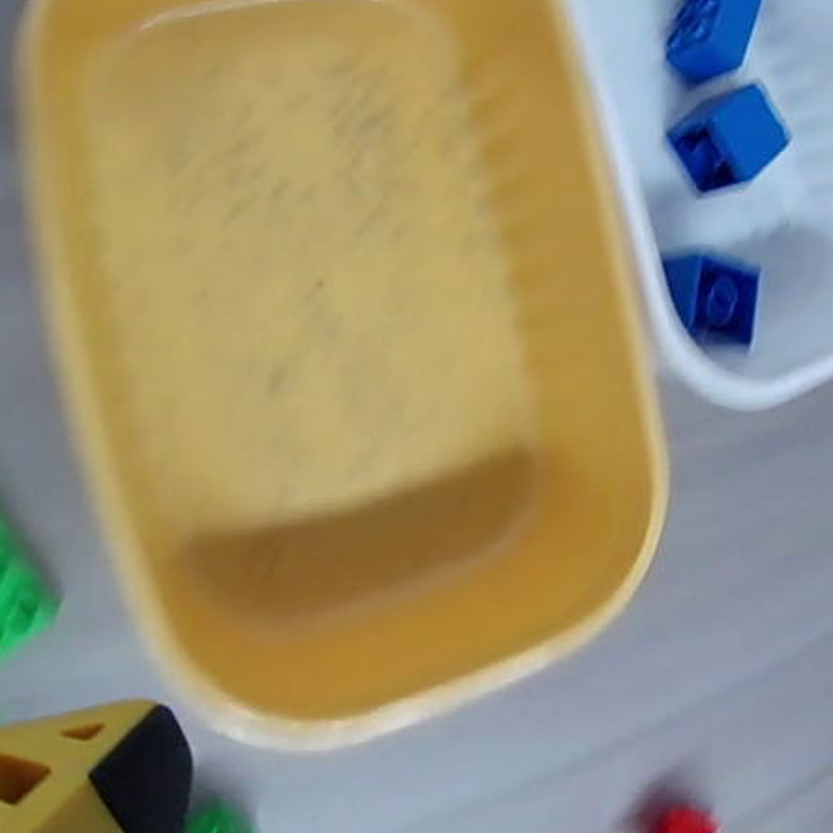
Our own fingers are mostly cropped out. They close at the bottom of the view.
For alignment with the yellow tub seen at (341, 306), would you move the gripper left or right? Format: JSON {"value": "left"}
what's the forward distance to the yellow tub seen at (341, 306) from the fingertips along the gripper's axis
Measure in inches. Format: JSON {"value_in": 7.4}
